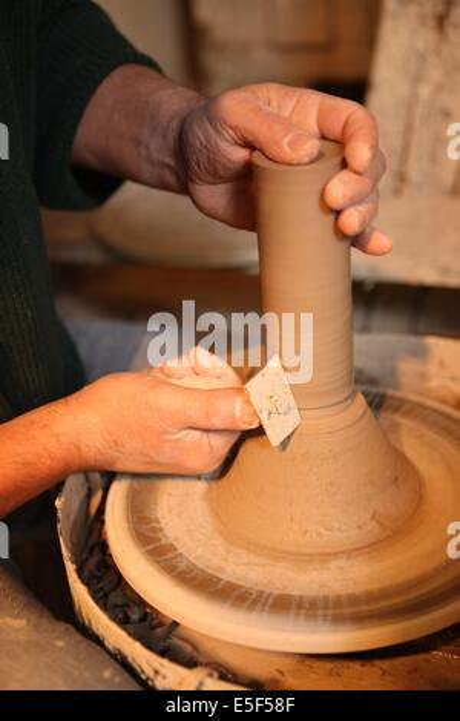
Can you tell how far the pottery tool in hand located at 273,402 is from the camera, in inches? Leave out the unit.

42

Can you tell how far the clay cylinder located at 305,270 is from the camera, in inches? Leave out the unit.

41

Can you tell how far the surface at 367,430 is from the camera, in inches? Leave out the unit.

43

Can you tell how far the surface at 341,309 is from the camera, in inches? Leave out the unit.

42

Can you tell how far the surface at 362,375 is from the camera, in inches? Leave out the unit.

55

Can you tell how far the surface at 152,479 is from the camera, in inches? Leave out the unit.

47

